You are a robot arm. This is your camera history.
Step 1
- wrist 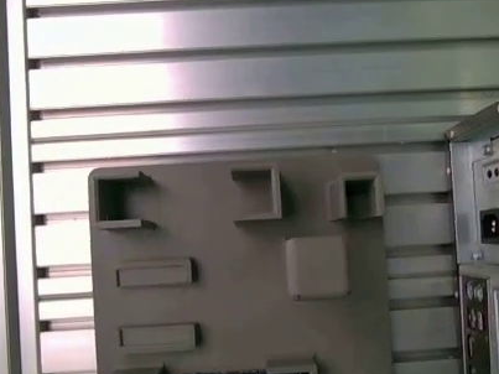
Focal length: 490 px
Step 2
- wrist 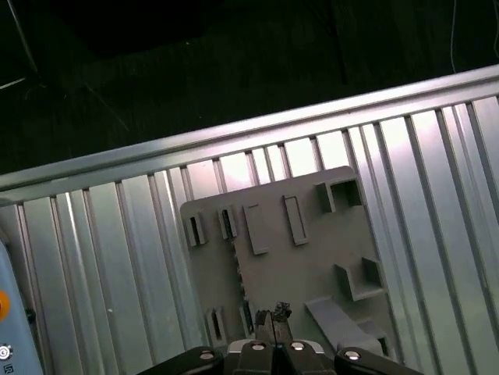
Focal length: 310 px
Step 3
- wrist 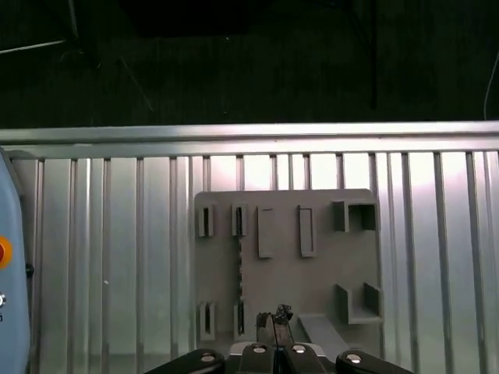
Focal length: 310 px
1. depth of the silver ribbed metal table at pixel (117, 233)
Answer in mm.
361
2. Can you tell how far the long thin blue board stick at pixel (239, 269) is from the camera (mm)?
348
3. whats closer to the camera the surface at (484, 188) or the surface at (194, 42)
surface at (484, 188)
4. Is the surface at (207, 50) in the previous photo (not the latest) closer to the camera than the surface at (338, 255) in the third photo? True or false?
false
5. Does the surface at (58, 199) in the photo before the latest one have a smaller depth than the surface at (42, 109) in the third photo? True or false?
true
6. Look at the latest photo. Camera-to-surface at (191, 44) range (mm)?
1177
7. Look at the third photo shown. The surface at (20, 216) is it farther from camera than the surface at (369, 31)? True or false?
false
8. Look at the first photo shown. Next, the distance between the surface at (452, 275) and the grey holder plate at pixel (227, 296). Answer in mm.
172
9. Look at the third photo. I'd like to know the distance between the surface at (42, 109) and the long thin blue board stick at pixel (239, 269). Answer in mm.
1198
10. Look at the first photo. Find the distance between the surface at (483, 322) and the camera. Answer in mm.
320
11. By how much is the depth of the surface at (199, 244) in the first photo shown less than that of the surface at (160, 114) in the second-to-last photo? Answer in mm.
792
